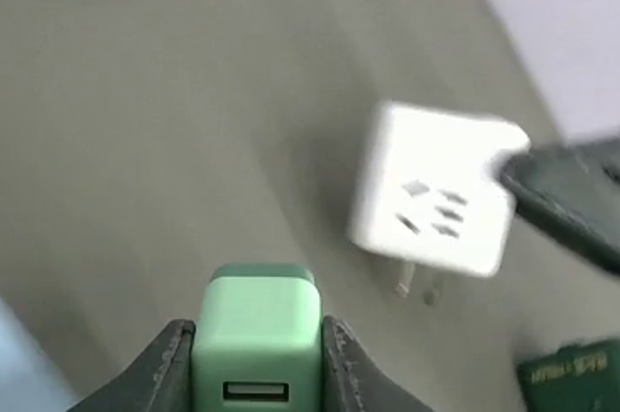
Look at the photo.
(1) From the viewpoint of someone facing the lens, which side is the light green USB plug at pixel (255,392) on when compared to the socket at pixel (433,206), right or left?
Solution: Right.
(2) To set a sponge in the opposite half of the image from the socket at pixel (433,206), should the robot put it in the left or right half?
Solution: Left.
